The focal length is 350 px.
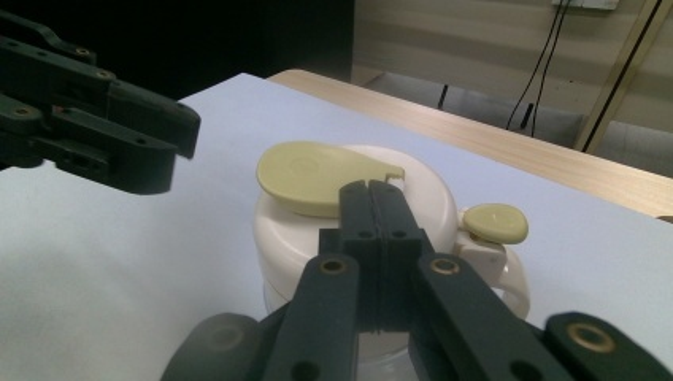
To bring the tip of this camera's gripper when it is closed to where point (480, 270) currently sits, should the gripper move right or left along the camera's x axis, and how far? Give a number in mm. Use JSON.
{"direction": "right", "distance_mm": 43}

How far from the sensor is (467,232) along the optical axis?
12.6 centimetres

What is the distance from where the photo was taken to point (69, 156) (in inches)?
4.64

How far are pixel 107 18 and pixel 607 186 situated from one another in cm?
83.8

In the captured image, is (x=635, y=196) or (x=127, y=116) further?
(x=635, y=196)

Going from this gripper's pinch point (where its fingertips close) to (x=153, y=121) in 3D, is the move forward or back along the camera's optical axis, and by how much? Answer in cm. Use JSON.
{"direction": "forward", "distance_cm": 3.7}

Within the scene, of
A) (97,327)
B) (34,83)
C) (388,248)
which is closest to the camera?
(388,248)

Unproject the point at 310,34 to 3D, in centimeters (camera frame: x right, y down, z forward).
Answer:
(-8.1, -49.4, 108.9)

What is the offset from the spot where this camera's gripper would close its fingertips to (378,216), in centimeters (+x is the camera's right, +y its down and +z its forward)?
(0.1, 0.0, -2.9)

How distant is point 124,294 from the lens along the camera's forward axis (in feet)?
0.77

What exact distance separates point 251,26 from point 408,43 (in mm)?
829

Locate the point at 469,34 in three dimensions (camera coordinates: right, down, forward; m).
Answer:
(0.518, -0.607, 1.335)

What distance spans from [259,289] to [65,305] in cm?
13.2

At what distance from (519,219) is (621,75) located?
135.2 centimetres

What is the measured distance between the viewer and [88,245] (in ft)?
0.90

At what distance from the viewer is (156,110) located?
0.15m

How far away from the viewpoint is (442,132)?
16.45 inches

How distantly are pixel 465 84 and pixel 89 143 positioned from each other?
152.7cm

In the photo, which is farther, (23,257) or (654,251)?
(23,257)

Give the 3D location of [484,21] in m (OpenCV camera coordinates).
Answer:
(0.555, -0.628, 1.276)

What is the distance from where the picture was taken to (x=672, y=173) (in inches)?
51.77

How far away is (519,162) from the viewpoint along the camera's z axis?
1.198 ft

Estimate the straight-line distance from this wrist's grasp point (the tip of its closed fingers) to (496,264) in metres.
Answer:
0.05

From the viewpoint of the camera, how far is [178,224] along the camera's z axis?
28.8 cm

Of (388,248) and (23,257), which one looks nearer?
(388,248)

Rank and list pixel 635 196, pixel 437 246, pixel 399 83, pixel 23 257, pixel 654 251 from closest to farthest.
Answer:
pixel 437 246, pixel 654 251, pixel 23 257, pixel 635 196, pixel 399 83

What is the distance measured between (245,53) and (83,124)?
0.90 m
